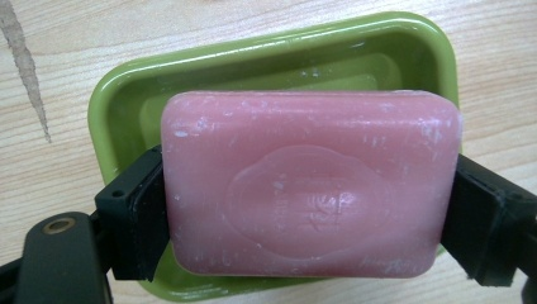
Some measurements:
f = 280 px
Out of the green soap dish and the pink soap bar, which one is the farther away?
The green soap dish
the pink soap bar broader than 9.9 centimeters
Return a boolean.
False
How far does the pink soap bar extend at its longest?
About 7 centimeters
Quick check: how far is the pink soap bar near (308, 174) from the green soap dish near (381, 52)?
About 7 centimeters
